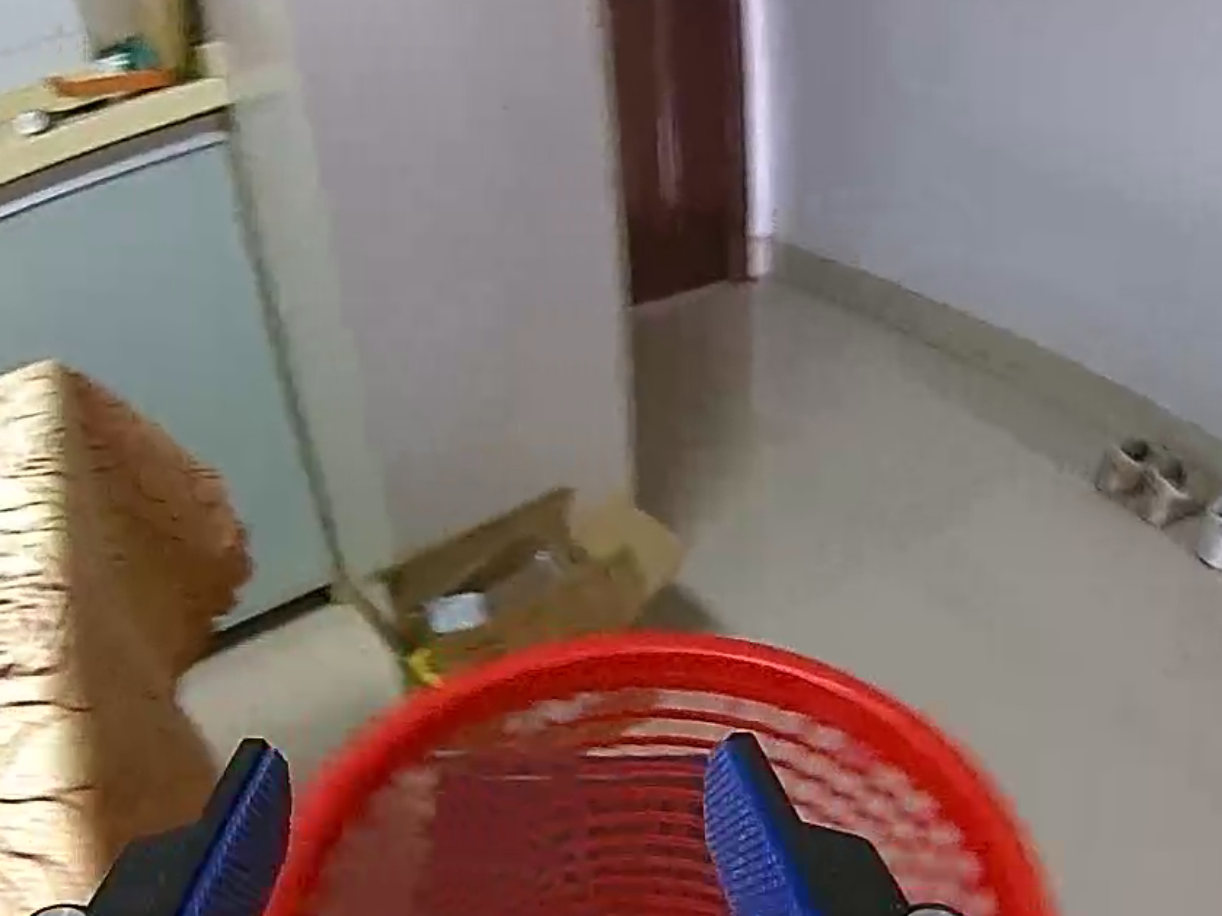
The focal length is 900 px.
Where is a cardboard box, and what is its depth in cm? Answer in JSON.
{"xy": [549, 571], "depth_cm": 99.1}
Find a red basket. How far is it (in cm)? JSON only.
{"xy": [517, 807], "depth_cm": 28.6}
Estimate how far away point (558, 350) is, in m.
0.963
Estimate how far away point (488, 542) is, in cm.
102.9
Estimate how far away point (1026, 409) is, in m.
1.576
